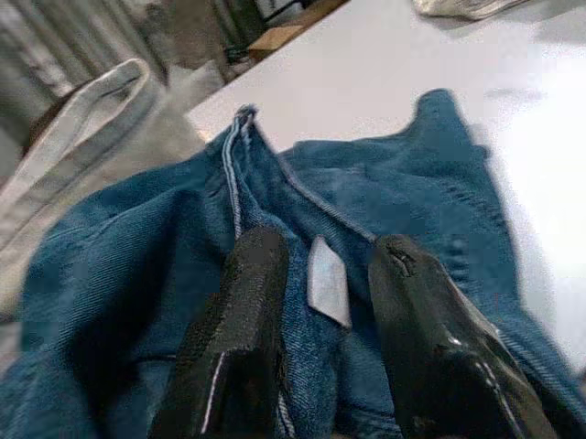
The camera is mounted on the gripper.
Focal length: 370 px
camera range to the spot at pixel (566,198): 22 centimetres
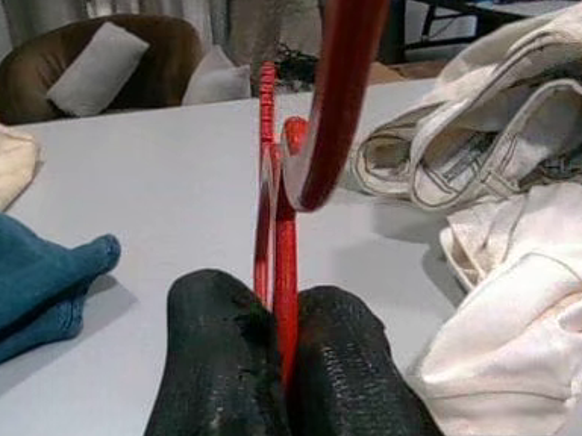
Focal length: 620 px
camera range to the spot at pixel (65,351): 34 centimetres
